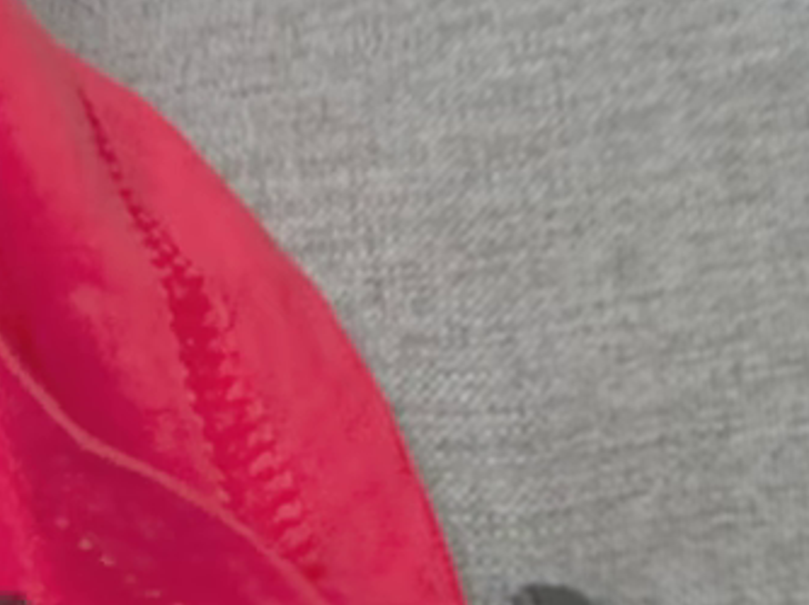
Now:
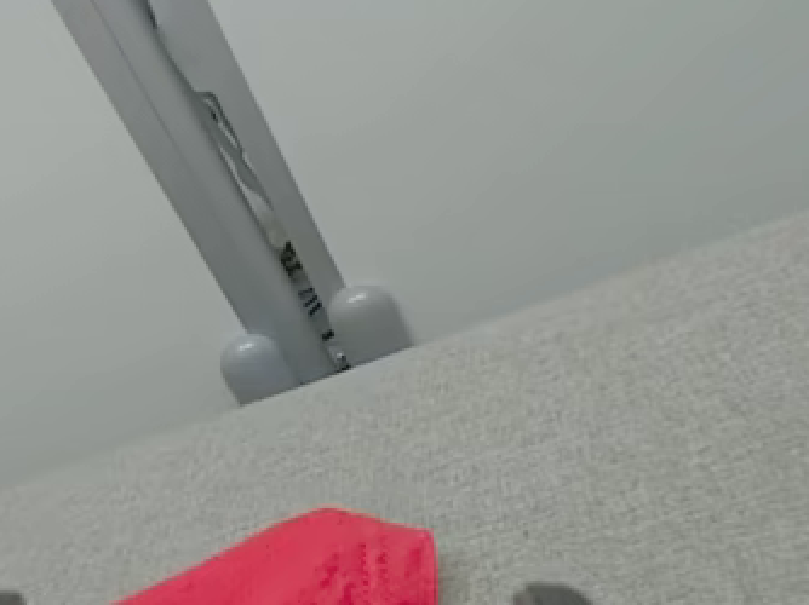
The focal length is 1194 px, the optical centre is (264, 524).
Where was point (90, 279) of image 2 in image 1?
out of view
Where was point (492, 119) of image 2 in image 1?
out of view
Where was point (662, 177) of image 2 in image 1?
out of view
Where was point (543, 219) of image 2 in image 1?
out of view
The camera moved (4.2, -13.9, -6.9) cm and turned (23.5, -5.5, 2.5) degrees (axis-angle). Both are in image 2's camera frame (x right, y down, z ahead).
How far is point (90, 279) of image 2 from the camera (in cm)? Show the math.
Same point in image 1: out of view, so can't triangulate
Depth ≈ 67.7 cm
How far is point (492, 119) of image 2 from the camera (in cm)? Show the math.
Same point in image 1: out of view, so can't triangulate
Depth ≈ 60.9 cm
